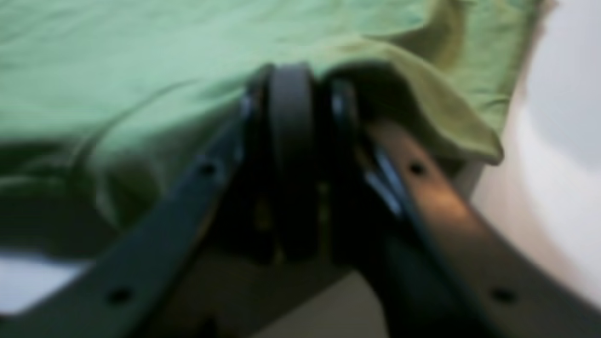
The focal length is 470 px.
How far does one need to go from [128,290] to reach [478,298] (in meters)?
0.044

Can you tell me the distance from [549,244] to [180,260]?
0.188 m

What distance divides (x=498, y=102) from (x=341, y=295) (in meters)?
0.130

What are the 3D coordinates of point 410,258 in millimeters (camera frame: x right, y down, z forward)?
(17, 14, 72)

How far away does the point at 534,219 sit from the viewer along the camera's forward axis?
0.210 metres

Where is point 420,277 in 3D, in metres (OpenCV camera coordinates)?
(0.018, 0.016, 0.069)

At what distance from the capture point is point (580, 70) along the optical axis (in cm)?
25.3

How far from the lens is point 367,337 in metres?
0.189

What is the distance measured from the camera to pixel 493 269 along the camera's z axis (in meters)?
0.062

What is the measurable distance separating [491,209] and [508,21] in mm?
109

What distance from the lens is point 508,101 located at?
0.792 feet

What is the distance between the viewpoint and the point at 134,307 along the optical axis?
5.8 centimetres

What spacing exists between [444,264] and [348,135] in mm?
38

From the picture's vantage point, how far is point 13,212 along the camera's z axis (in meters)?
0.215

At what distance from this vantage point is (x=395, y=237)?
3.04 inches

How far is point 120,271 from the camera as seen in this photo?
65 mm

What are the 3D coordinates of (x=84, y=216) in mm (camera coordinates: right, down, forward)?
(-95, 20, 211)
